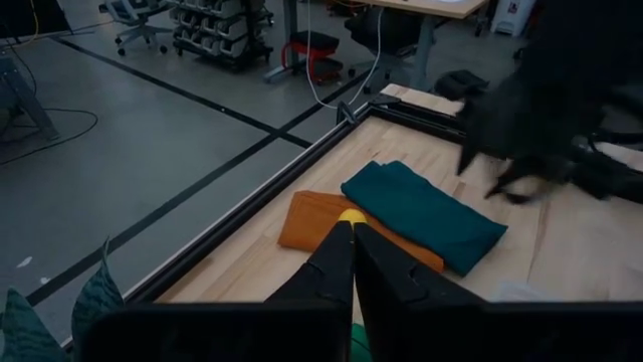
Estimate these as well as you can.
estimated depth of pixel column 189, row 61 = 3.312 meters
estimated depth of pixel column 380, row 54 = 2.696 meters
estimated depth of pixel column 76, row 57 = 3.369 meters
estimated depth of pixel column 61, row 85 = 2.850 meters
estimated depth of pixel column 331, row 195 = 0.551 meters
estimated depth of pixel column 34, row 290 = 1.371 meters
